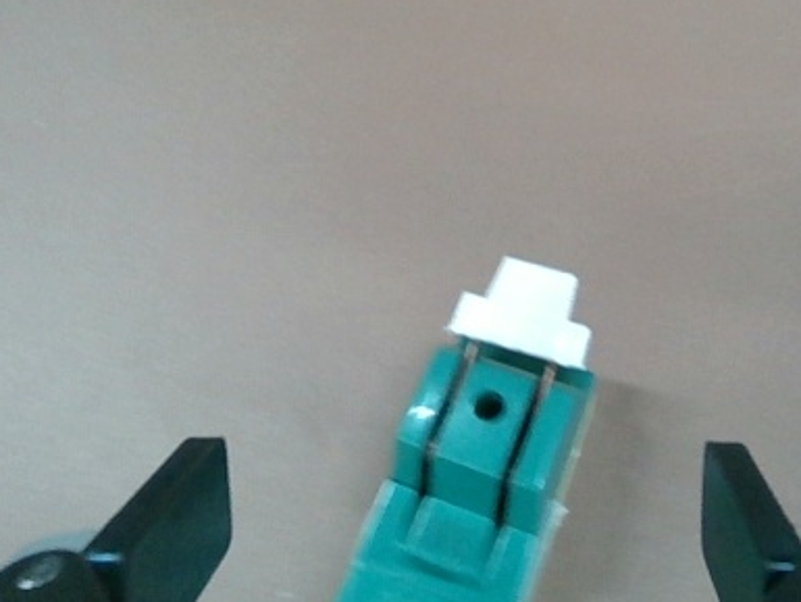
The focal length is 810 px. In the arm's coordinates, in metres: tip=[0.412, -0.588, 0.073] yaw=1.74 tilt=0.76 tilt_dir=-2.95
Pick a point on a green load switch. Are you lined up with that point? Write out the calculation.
Green load switch: at (464, 515)
Going straight down, the gripper lands at: (481, 552)
Gap right in the picture ≈ -0.005 m
Gap up in the picture ≈ 0.009 m
Picture right, in the arm's axes = (cos(yaw), sin(yaw)) = (cos(1.74), sin(1.74)) = (-0.168, 0.986)
Picture up, in the arm's axes = (-sin(yaw), cos(yaw)) = (-0.986, -0.168)
Move = gap right * picture right + gap up * picture up = -0.005 * (-0.168, 0.986) + 0.009 * (-0.986, -0.168) = (-0.008, -0.006) m
Goal = tip + move = (0.412, -0.588) + (-0.008, -0.006) = (0.404, -0.594) m
Length of the move = sqrt((-0.008)^2 + (-0.006)^2) = 0.010 m
Lined up (within 0.02 m)? 0.010 < 0.02, so yes
